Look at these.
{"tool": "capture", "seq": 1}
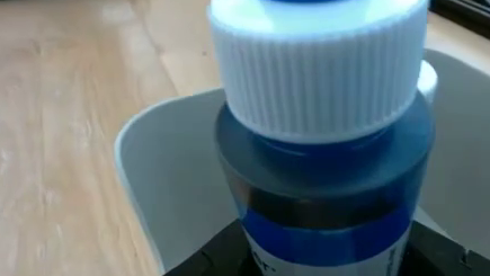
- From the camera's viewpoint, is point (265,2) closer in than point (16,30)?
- Yep
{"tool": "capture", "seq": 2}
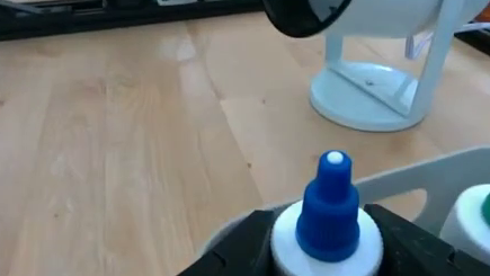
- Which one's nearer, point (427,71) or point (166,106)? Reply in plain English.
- When point (427,71) and point (166,106) are compared by distance to the camera, the closer is point (427,71).
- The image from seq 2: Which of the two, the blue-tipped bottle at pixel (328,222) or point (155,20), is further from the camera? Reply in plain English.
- Of the blue-tipped bottle at pixel (328,222) and point (155,20), the one sitting further away is point (155,20).
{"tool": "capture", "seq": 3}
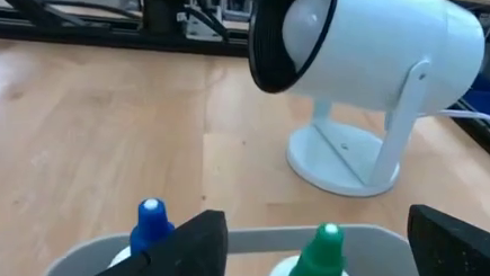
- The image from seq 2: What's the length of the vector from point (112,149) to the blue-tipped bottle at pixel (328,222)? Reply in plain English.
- Measured in 3D, the distance from point (112,149) to the blue-tipped bottle at pixel (328,222) is 23.9 cm.
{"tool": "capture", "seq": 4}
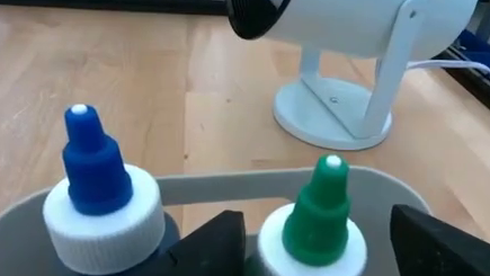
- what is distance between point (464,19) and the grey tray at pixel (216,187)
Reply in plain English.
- Between point (464,19) and the grey tray at pixel (216,187), the distance is 22.3 cm.
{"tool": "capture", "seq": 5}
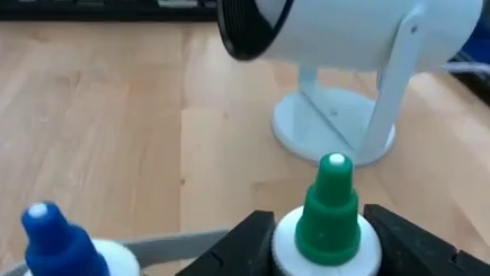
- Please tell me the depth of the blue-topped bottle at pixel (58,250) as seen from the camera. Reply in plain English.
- The blue-topped bottle at pixel (58,250) has a depth from the camera of 7.4 cm.
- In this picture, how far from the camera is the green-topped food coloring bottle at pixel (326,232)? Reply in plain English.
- The distance between the lens and the green-topped food coloring bottle at pixel (326,232) is 7.7 cm.
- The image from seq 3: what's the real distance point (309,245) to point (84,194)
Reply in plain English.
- Measured in 3D, the distance from point (309,245) to point (84,194) is 22.5 cm.
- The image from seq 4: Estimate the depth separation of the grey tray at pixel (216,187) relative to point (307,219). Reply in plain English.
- The grey tray at pixel (216,187) is farther from the camera than point (307,219) by 5.2 cm.
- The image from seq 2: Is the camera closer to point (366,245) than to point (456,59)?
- Yep
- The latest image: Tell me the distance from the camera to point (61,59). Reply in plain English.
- Point (61,59) appears at a camera distance of 40.2 cm.
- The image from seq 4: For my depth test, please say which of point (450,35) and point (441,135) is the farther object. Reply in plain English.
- Between point (450,35) and point (441,135), the greater distance from the camera belongs to point (441,135).
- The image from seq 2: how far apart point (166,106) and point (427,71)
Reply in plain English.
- In the real scene, point (166,106) and point (427,71) are separated by 21.4 cm, point to point.
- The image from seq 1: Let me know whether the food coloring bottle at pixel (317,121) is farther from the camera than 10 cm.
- Nope
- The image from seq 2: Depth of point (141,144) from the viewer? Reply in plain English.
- The estimated depth of point (141,144) from the camera is 28.6 cm.
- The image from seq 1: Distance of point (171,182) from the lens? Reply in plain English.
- The camera's distance to point (171,182) comes out to 14.4 cm.
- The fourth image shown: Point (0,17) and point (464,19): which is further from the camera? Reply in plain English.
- Comparing how far point (0,17) and point (464,19) are from the camera, the farther is point (0,17).
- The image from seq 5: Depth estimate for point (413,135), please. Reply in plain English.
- The z-distance from the camera to point (413,135) is 30.7 cm.
